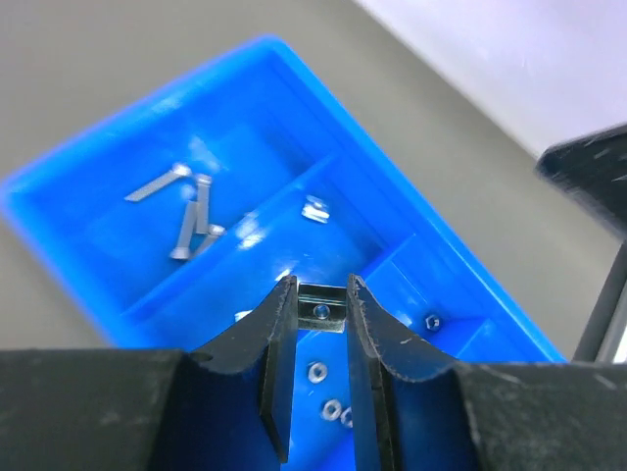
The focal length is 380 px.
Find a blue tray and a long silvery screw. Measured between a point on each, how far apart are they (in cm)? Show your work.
Blue tray: pixel (251, 120), depth: about 32.5 cm
Long silvery screw: pixel (179, 171), depth: about 29.5 cm
Difference in the image plane: about 7.0 cm
Depth difference = 32.5 - 29.5 = 3.0 cm
Total distance = sqrt(difference in the image plane^2 + depth difference^2) = sqrt(7.0^2 + 3.0^2) = 7.6 cm
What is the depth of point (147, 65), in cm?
32.4
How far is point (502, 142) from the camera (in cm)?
40.6
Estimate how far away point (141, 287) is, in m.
0.275
